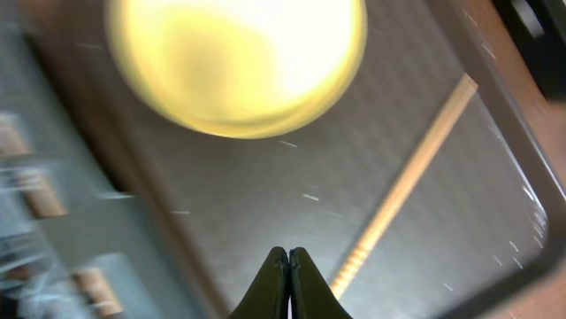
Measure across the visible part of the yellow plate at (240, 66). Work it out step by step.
Actual size ≈ 19.7 cm
Opposite edges: (121, 69), (356, 69)
Size in the image = 356 - 121 = 235 px
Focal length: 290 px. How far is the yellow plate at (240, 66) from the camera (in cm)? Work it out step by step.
Distance from the camera = focal length * actual size / size in the image = 290 * 19.7 / 235 = 24.3 cm
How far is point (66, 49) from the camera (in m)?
0.233
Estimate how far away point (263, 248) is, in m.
0.240
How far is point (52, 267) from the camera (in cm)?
14.3
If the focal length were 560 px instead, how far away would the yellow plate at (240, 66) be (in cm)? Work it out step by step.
Distance from the camera = focal length * actual size / size in the image = 560 * 19.7 / 235 = 46.9 cm
